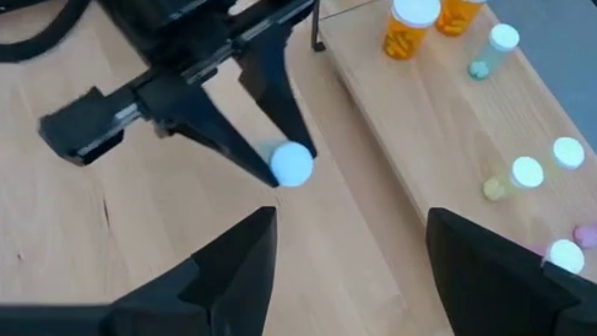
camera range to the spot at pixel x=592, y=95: 56.4 in
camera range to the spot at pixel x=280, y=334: 14.9 in
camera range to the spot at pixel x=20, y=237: 16.0 in
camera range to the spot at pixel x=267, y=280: 3.9 in
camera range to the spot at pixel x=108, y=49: 18.6 in
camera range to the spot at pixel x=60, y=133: 7.3 in
